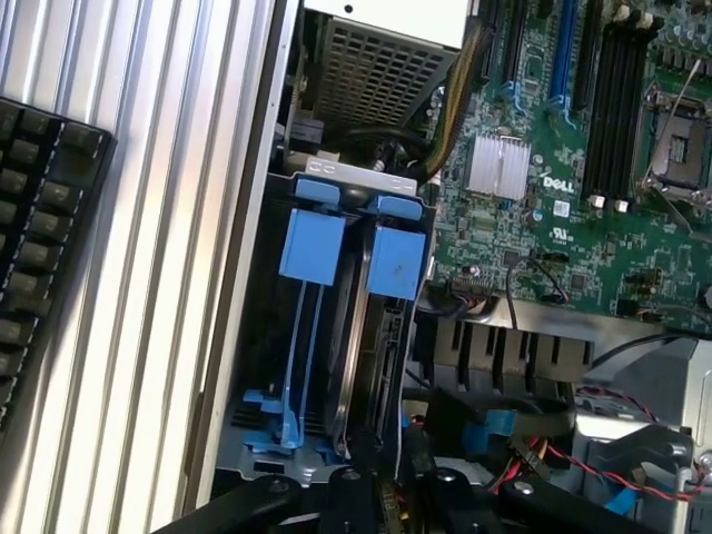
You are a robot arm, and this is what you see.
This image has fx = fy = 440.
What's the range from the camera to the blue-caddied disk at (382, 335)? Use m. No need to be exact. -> Estimated at 0.18 m.
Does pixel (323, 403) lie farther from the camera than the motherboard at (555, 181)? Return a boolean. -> false
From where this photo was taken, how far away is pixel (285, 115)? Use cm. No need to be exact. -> That's 18 cm.
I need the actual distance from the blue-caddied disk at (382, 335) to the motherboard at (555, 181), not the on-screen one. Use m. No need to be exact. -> About 0.23 m, straight-line.
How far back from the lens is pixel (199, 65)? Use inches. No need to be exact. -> Maybe 12 in.
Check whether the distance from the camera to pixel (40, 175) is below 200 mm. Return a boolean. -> false
